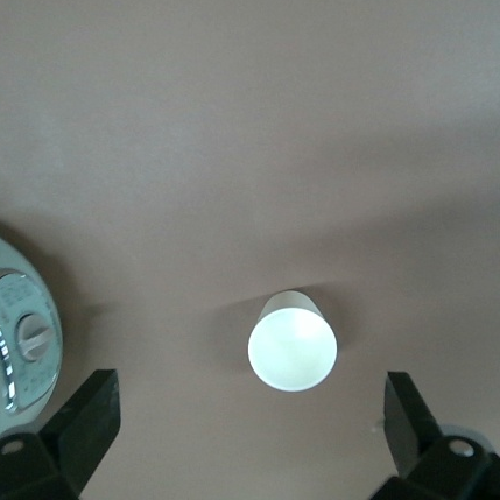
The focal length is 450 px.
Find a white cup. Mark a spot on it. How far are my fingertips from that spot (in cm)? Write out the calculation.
Where the fingertips would meet: at (251, 396), depth ≈ 16.4 cm
White cup: at (293, 347), depth ≈ 39.1 cm
Forward = object depth - fingertip depth = 39.1 - 16.4 = 22.7 cm
Right of the fingertips ≈ 2.2 cm
Down from the fingertips ≈ 4.4 cm
Total distance = √(forward² + right² + down²) = √(22.7² + 2.2² + 4.4²) = 23.2 cm
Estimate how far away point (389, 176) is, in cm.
45.1
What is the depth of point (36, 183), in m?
0.447
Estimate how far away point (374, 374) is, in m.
0.485
